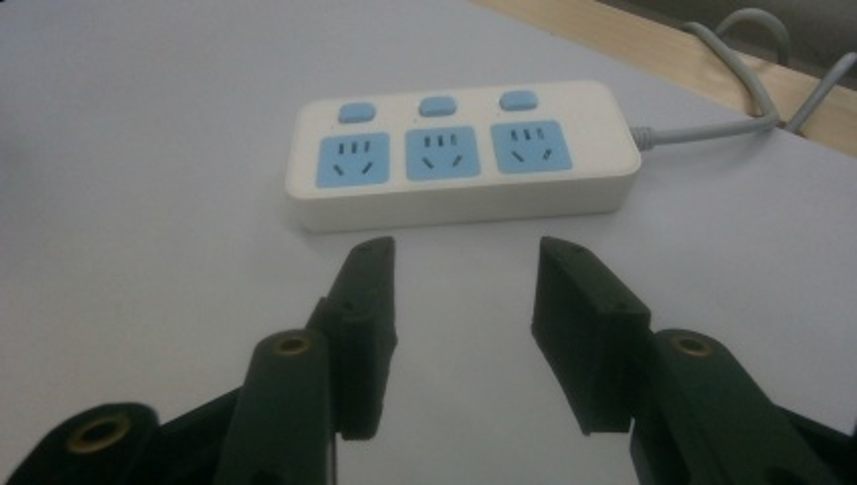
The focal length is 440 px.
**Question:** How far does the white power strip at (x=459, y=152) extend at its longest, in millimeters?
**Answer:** Looks like 164 millimeters.

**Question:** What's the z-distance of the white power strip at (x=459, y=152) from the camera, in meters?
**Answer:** The camera is 0.209 meters from the white power strip at (x=459, y=152).

